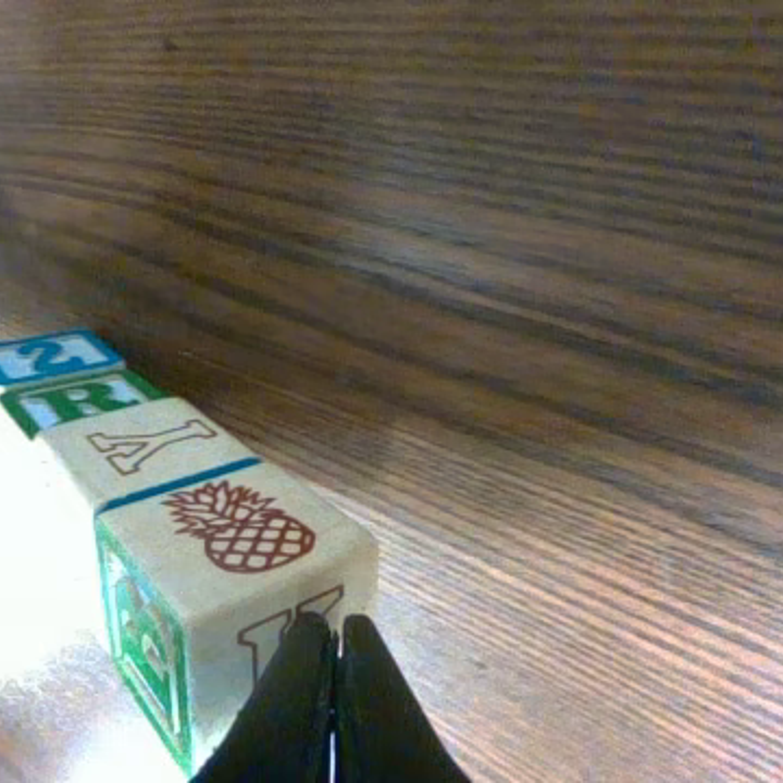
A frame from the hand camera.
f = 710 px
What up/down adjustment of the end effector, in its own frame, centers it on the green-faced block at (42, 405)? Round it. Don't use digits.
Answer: up one centimetre
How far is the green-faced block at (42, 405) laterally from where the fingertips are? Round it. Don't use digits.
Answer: left six centimetres
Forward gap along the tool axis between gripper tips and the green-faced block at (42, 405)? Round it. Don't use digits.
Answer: five centimetres
